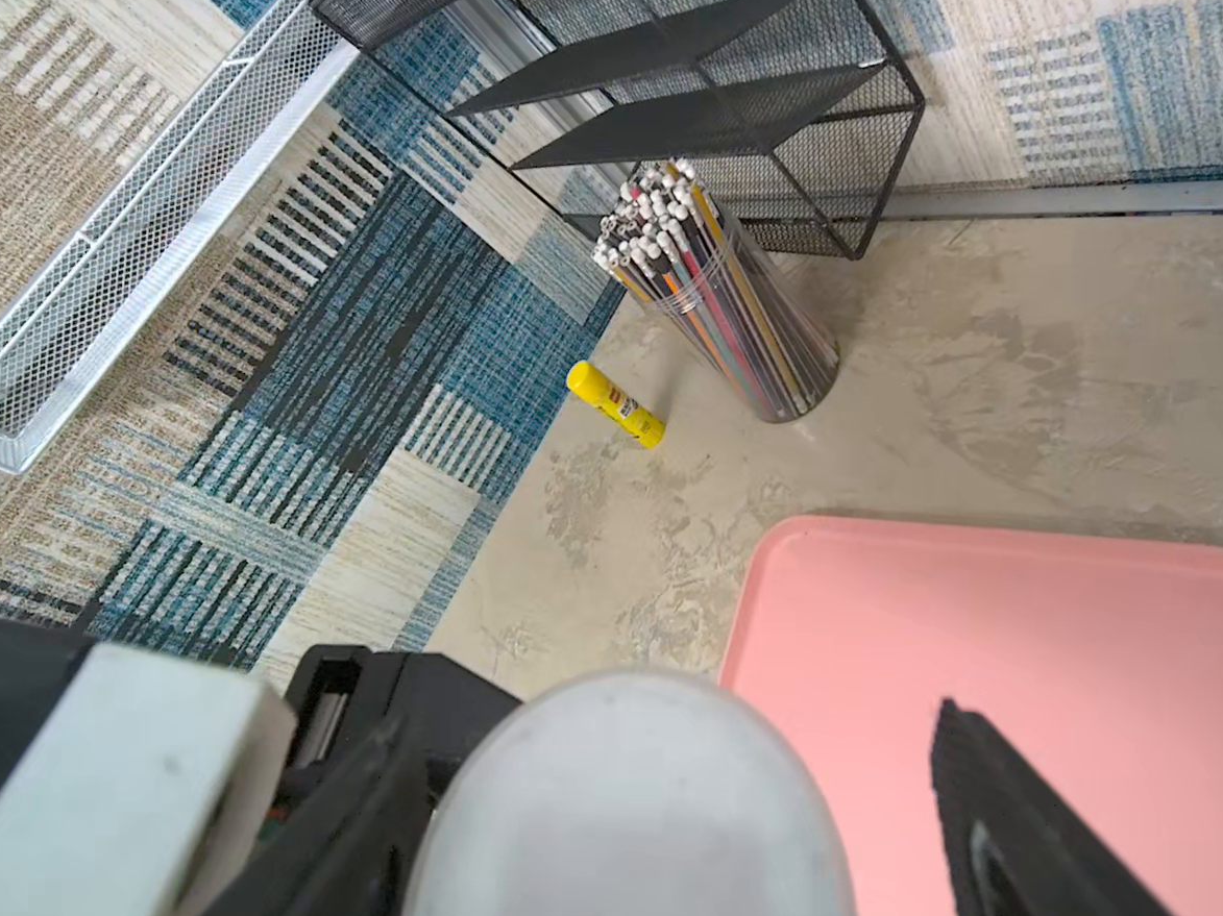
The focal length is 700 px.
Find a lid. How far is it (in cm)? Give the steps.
Pixel: (625, 836)
Endpoints: (426, 832), (838, 832)
Apparent size = 838 − 426 = 412 px
Physical size ≈ 5.5 cm
Depth = focal length × physical size ÷ apparent size = 700 × 5.5 ÷ 412 = 9.3 cm
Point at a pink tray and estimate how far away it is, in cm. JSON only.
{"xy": [1104, 664], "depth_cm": 32.7}
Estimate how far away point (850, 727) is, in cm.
38.3
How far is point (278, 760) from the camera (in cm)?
9.6
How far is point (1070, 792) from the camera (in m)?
0.311
